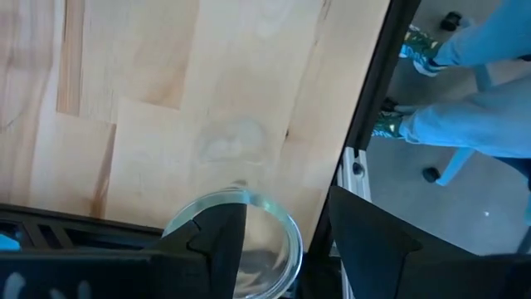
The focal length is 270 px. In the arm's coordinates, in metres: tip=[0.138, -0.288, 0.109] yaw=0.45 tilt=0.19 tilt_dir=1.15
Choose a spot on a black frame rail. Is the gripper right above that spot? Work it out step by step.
Black frame rail: pixel (372, 108)
Spot straight below the gripper: (259, 142)
Error right in the image ≈ 0.097 m
Error up in the image ≈ 0.029 m
Image right, in the arm's axes = (cos(yaw), sin(yaw)) = (cos(0.45), sin(0.45)) = (0.900, 0.435)
Image up, in the arm's axes = (-sin(yaw), cos(yaw)) = (-0.435, 0.900)
Move = error right · image right + error up · image up = 0.097 · (0.900, 0.435) + 0.029 · (-0.435, 0.900) = (0.075, 0.068) m
Goal = tip + move = (0.138, -0.288) + (0.075, 0.068) = (0.213, -0.220) m
Length of the move = √(0.075² + 0.068²) = 0.101 m
Lined up (within 0.02 m)? 0.101 ≥ 0.02, so no
